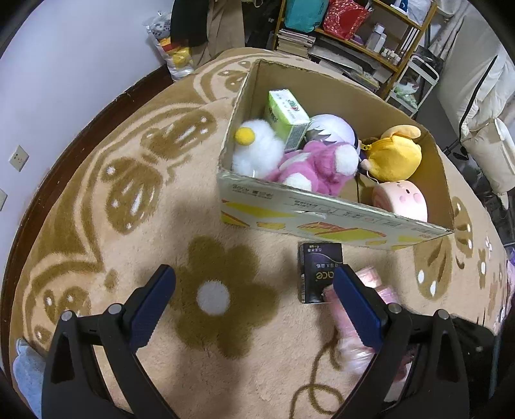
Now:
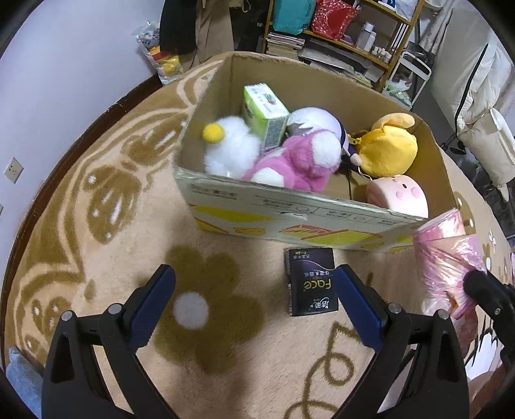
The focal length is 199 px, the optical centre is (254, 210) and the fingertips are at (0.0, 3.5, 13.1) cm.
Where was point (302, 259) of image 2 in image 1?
[315, 253]
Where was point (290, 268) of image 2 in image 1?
[304, 260]
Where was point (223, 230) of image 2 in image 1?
[246, 224]
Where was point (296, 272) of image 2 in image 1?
[309, 264]
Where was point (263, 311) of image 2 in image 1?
[278, 298]
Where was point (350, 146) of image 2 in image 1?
[361, 152]
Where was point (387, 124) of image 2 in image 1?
[396, 134]
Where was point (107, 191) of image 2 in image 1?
[127, 183]
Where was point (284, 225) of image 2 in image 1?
[303, 221]
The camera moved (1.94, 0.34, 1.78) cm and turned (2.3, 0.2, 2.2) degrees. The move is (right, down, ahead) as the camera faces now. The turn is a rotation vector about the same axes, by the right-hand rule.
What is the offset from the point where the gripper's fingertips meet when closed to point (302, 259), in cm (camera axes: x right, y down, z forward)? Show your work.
Match in image 1: (315, 253)
Lens distortion: small
Corrected for the turn = (315, 253) rotated by (-2.3, -0.2, -2.2) degrees = (317, 259)
Parallax in x = 317 − 302 = 15 px
Pixels from centre = 317 − 254 = 63 px
Depth = (focal length × move right − pixels from centre × move ahead) ÷ parallax = (199 × 1.94 − 63 × 1.78) ÷ 15 = (386.06 − 112.14) ÷ 15 = 273.92 ÷ 15 = 18.3 cm
Right of the camera ≈ 4.6 cm
Down from the camera ≈ 4.7 cm
From the fingertips = (right, down, depth) − fingertips = (4.6, 4.7, 18.3) − (0.0, 3.5, 13.1) = (4.6, 1.2, 5.2) cm
If I closed now, would that point be between the fingertips? no
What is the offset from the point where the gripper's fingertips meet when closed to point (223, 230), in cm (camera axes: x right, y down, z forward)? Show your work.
Match in image 1: (246, 224)
Lens distortion: small
Corrected for the turn = (246, 224) rotated by (-2.3, -0.2, -2.2) degrees = (246, 232)
Parallax in x = 246 − 223 = 23 px
Pixels from centre = 246 − 254 = -8 px
Depth = (focal length × move right − pixels from centre × move ahead) ÷ parallax = (199 × 1.94 − (-8) × 1.78) ÷ 23 = (386.06 − (-14.24)) ÷ 23 = 400.3 ÷ 23 = 17.4 cm
Right of the camera = (x − centre x) × depth ÷ focal length = (223 − 254) × 17.4 ÷ 199 = -2.7 cm
Down from the camera = (y − centre y) × depth ÷ focal length = (230 − 210) × 17.4 ÷ 199 = 1.7 cm
From the fingertips = (right, down, depth) − fingertips = (-2.7, 1.7, 17.4) − (0.0, 3.5, 13.1) = (-2.7, -1.8, 4.3) cm
If I closed now, would that point be between the fingertips? no
